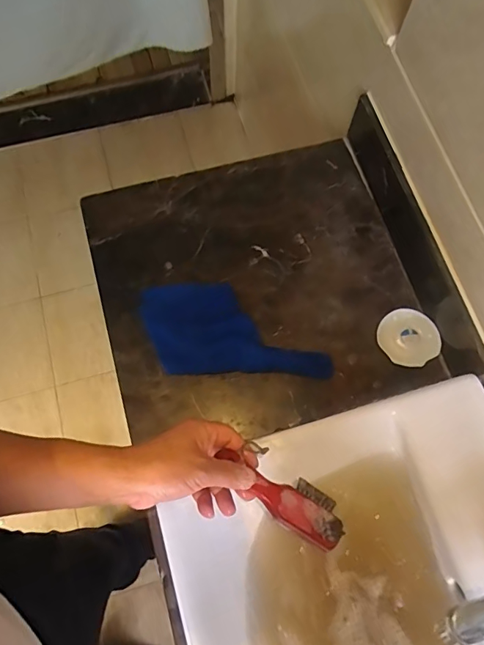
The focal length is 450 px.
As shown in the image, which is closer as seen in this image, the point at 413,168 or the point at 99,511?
the point at 413,168

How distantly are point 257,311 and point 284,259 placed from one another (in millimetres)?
111

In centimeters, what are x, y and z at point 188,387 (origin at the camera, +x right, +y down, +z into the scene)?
(-8.2, 10.0, 69.5)

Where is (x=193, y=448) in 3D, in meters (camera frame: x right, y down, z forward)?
(-0.048, 0.123, 0.442)

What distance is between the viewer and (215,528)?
1.809 ft

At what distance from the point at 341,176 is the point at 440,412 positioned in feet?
1.537

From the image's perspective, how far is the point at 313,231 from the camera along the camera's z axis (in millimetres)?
788

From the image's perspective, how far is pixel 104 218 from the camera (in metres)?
0.788

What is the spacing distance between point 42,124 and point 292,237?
1.340 m

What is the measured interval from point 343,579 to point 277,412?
9.26 inches

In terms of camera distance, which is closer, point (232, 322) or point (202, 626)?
point (202, 626)

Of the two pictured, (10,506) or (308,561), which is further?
(308,561)

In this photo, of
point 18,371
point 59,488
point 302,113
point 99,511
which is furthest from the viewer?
point 302,113

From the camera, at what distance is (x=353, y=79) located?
1477mm

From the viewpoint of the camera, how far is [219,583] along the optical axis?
53.8 centimetres

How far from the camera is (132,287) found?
0.766 metres

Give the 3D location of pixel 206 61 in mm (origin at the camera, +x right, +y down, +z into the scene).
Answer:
(-128, -942, 1634)

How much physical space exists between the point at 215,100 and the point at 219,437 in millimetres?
1526

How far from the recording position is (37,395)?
1.386 metres

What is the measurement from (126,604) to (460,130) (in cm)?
127.7

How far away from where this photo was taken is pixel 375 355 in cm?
71.0

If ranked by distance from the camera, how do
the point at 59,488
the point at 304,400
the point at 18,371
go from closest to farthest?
the point at 59,488
the point at 304,400
the point at 18,371

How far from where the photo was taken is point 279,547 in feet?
1.793
